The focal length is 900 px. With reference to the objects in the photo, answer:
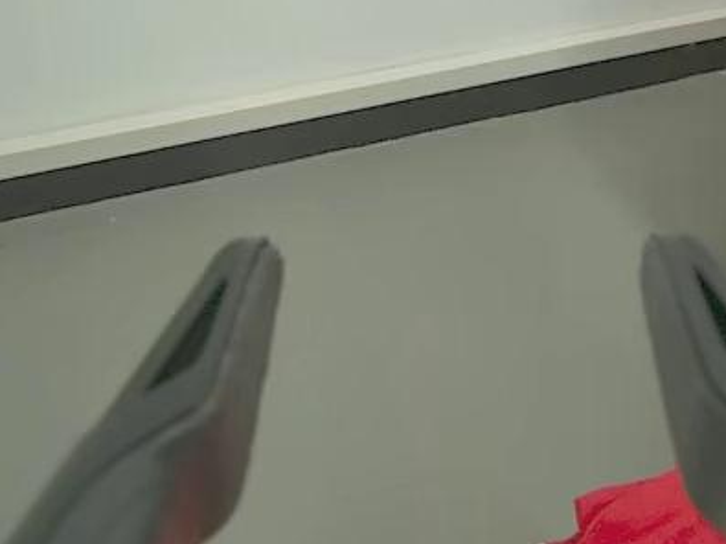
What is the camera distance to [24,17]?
0.58 metres

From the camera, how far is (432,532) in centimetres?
53.9

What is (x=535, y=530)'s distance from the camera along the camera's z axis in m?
0.54

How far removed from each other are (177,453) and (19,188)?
649 millimetres

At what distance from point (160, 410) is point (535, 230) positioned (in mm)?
643

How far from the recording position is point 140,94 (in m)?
0.65

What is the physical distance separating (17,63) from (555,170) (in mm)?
424

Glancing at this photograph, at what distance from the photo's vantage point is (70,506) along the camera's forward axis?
7.2cm

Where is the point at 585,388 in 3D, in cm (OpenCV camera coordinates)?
(15.3, 8.0, 60.7)

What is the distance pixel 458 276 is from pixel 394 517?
19.7cm

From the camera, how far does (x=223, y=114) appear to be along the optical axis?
0.68 meters

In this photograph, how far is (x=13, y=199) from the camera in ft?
2.23

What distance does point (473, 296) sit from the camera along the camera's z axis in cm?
65.9

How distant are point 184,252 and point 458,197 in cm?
22.0

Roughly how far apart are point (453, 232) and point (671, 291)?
0.61 m

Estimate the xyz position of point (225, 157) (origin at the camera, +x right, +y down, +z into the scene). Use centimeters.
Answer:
(-10.7, -9.2, 71.7)

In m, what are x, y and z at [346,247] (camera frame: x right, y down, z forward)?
(-0.011, -0.019, 0.688)

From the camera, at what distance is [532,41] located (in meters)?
0.74
